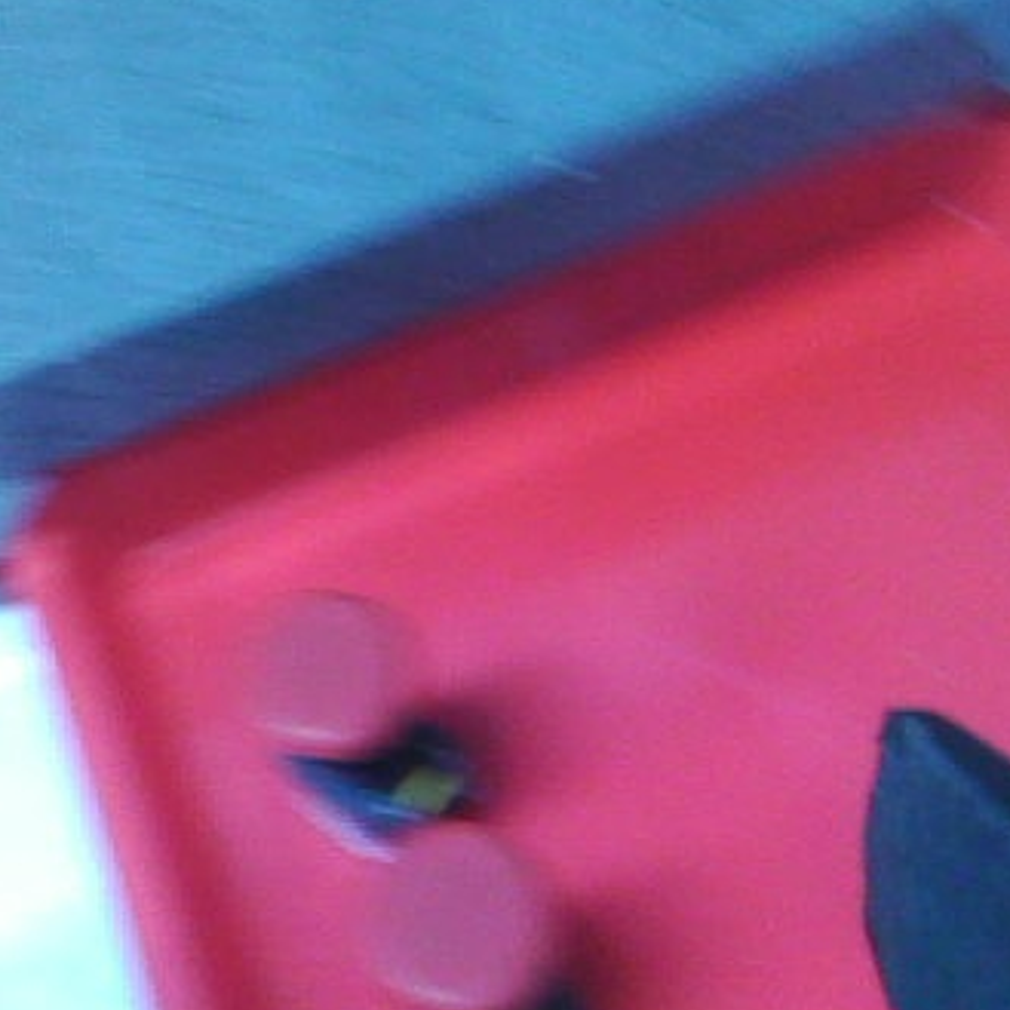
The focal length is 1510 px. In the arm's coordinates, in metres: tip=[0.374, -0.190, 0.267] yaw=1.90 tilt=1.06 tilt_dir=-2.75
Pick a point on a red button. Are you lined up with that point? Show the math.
Red button: pixel (468, 928)
Going straight down, the gripper lands: below the picture
Gap right in the picture ≈ -0.011 m
Gap up in the picture ≈ 0.062 m
Picture right, in the arm's axes = (cos(yaw), sin(yaw)) = (cos(1.90), sin(1.90)) = (-0.323, 0.946)
Picture up, in the arm's axes = (-sin(yaw), cos(yaw)) = (-0.946, -0.323)
Move = gap right · picture right + gap up · picture up = -0.011 · (-0.323, 0.946) + 0.062 · (-0.946, -0.323) = (-0.055, -0.030) m
Target = tip + move = (0.374, -0.190) + (-0.055, -0.030) = (0.319, -0.220) m
Length of the move = √((-0.055)² + (-0.030)²) = 0.063 m
Lined up (within 0.02 m)? 0.063 ≥ 0.02, so no
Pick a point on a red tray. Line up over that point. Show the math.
Red tray: pixel (919, 425)
Going straight down, the gripper lands: below the picture
Gap right in the picture ≈ 0.115 m
Gap up in the picture ≈ 0.221 m
Picture right, in the arm's axes = (cos(yaw), sin(yaw)) = (cos(1.90), sin(1.90)) = (-0.323, 0.946)
Picture up, in the arm's axes = (-sin(yaw), cos(yaw)) = (-0.946, -0.323)
Move = gap right · picture right + gap up · picture up = 0.115 · (-0.323, 0.946) + 0.221 · (-0.946, -0.323) = (-0.246, 0.037) m
Target = tip + move = (0.374, -0.190) + (-0.246, 0.037) = (0.128, -0.153) m
Length of the move = √((-0.246)² + 0.037²) = 0.249 m
Lined up to begin with (within 0.02 m)? 0.249 ≥ 0.02, so no
